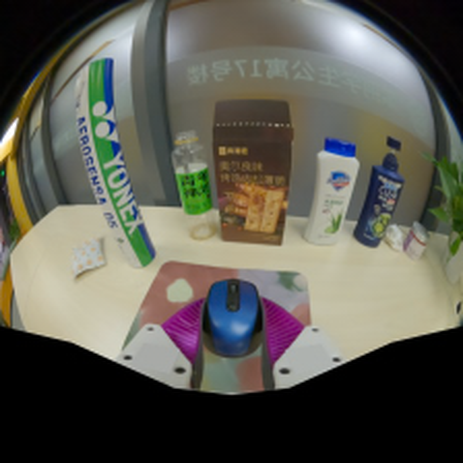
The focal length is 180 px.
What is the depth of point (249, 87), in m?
0.338
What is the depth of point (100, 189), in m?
0.209
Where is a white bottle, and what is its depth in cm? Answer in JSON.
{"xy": [335, 166], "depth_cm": 23.5}
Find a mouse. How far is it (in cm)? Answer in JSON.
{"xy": [232, 315], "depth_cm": 11.9}
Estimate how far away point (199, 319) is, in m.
0.110
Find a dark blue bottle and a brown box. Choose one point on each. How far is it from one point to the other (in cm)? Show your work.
Dark blue bottle: at (379, 189), depth ≈ 24.1 cm
Brown box: at (253, 139), depth ≈ 22.9 cm
Offset in the image plane ≈ 24.8 cm
Depth offset = 24.1 - 22.9 = 1.2 cm
Straight-line distance = √(offset in the image plane² + depth offset²) = √(24.8² + 1.2²) = 24.8 cm
